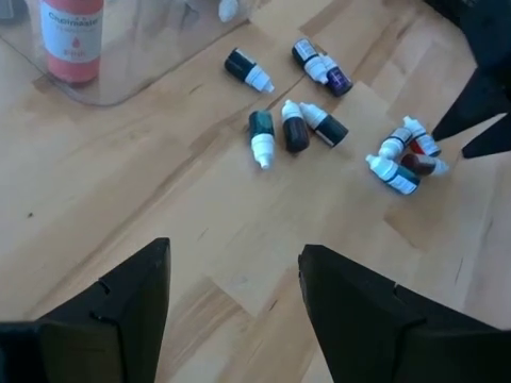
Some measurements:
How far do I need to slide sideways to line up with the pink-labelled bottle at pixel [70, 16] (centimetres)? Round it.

9 centimetres left

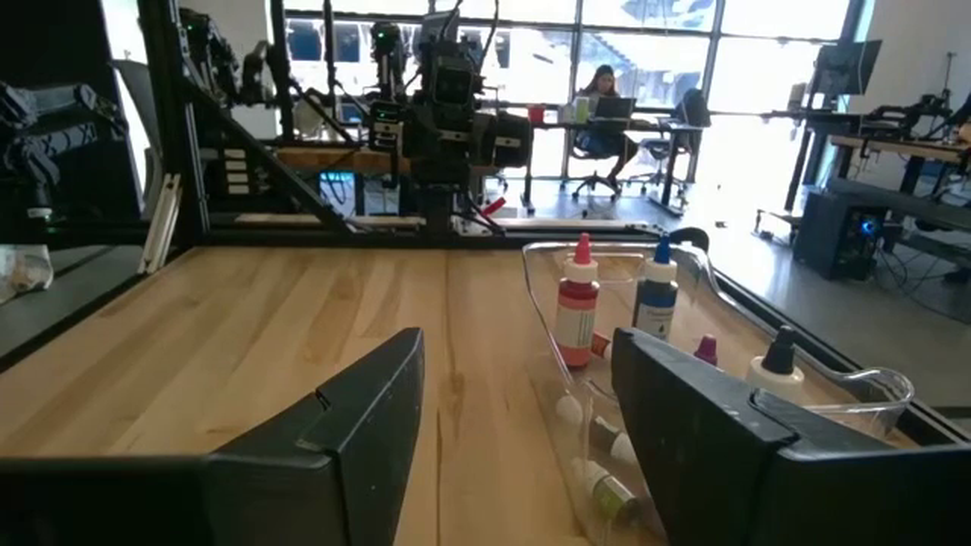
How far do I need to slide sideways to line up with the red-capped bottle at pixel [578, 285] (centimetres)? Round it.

7 centimetres right

